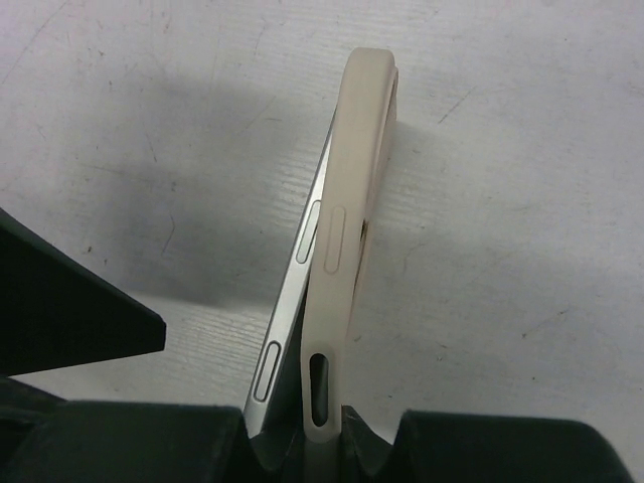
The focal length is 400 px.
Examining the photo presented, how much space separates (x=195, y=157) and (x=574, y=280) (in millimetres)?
166

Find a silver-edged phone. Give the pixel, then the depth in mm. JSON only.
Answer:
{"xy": [302, 267], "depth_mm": 107}

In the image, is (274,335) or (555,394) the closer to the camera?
(274,335)

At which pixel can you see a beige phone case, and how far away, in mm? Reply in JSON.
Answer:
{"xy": [355, 171], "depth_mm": 91}

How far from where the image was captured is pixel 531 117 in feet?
0.493

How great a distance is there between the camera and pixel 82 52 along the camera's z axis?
0.175 m

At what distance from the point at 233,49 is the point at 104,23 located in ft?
0.199

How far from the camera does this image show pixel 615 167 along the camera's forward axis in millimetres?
148

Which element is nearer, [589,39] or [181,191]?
[589,39]

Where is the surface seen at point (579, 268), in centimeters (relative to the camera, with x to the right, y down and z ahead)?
(10.3, 1.1, 15.6)

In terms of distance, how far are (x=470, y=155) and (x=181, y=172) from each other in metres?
0.123

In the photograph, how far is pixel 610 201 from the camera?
15.0 centimetres

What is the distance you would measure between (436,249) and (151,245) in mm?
128

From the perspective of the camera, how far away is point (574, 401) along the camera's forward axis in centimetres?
16.4

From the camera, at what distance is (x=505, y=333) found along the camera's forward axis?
0.164 metres

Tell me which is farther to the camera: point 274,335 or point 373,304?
point 373,304

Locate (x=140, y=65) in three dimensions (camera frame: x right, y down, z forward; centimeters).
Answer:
(-7.8, -7.6, 17.1)

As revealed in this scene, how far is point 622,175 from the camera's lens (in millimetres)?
148

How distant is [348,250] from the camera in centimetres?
9.4
